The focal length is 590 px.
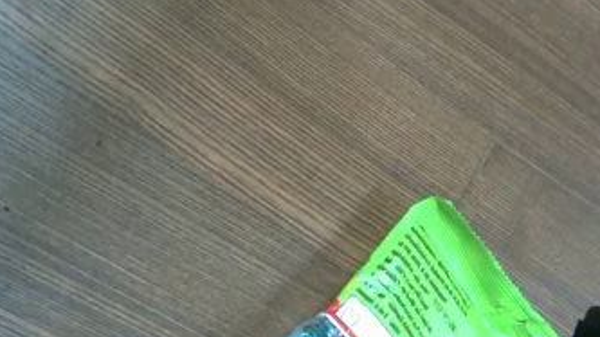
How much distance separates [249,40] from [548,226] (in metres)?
0.19

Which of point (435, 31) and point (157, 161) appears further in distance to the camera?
point (435, 31)

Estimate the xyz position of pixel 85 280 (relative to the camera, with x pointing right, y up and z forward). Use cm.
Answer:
(-8.9, -4.6, 24.3)

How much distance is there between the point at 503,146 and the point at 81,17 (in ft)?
0.73

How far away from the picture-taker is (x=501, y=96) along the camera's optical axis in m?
0.32

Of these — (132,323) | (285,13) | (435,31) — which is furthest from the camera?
(435,31)

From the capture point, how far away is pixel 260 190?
27.1 centimetres

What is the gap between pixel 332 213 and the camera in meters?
0.28

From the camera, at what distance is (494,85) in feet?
1.05

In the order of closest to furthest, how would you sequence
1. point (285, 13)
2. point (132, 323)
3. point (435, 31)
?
point (132, 323), point (285, 13), point (435, 31)

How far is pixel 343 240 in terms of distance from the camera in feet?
0.93

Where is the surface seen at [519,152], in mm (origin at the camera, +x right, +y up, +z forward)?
(119, 9, 321)

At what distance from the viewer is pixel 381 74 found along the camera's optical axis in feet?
0.98

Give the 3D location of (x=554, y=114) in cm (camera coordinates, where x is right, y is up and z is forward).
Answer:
(14.3, 3.1, 33.1)

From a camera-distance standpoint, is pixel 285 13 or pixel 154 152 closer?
pixel 154 152

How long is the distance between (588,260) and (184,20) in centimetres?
25.1

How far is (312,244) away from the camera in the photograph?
0.28 meters

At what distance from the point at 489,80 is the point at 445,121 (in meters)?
0.04

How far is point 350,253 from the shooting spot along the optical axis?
0.28 metres

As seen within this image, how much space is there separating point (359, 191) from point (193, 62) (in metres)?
0.10

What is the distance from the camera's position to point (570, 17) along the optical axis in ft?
1.12

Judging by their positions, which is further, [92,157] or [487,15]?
[487,15]

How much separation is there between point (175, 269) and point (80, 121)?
0.08 m
